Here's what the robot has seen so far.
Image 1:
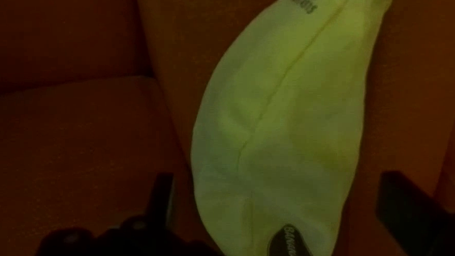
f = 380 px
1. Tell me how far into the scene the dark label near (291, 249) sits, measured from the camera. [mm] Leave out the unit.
217
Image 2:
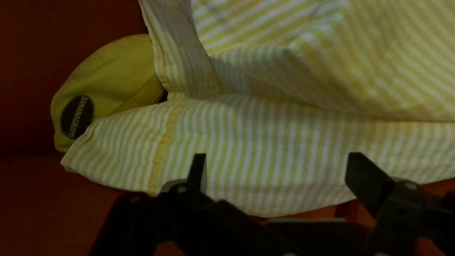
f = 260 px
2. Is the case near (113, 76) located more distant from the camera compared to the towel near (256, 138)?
Yes
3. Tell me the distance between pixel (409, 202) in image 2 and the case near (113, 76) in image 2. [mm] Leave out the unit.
287
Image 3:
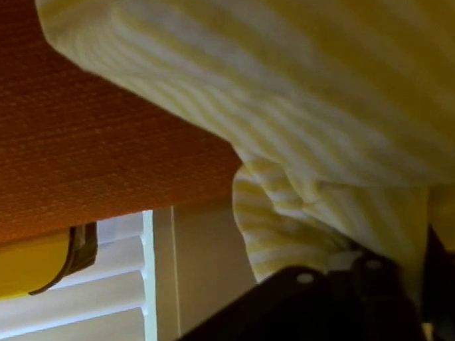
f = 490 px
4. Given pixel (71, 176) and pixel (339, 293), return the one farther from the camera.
pixel (71, 176)
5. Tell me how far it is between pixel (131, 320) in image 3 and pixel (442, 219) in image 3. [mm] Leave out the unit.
179
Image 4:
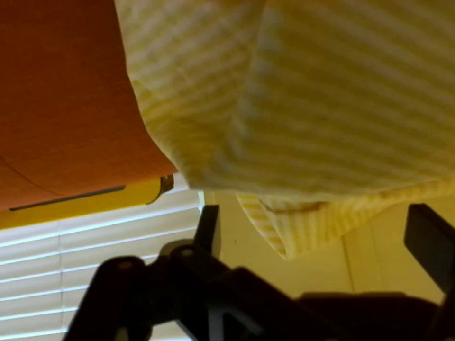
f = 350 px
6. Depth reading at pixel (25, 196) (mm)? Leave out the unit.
322
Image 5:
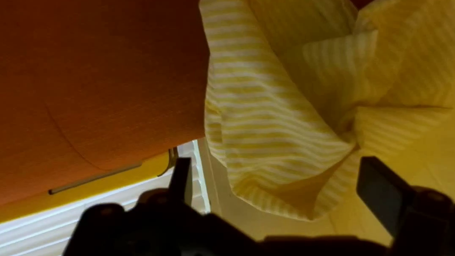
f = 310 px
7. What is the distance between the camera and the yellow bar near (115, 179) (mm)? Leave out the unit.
395
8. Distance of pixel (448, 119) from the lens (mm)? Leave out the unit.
334
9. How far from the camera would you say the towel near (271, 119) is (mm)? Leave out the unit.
231
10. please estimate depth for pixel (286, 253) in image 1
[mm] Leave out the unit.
219
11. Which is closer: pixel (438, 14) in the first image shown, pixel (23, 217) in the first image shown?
pixel (438, 14) in the first image shown
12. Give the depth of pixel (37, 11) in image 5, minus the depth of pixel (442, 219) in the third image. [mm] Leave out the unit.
174
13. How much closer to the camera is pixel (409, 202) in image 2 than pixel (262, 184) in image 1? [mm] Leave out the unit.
82
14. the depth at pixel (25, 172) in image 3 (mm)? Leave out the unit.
197
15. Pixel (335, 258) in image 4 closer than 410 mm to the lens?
Yes
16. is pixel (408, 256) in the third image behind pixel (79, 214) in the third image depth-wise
No
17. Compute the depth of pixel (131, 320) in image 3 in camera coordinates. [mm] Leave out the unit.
264
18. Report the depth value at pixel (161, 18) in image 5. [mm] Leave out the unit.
293
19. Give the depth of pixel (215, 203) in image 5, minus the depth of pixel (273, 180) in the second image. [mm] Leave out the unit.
161
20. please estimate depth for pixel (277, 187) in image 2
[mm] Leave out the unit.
207
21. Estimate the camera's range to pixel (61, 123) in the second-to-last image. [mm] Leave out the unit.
254
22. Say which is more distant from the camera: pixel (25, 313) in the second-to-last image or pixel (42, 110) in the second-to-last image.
pixel (25, 313) in the second-to-last image
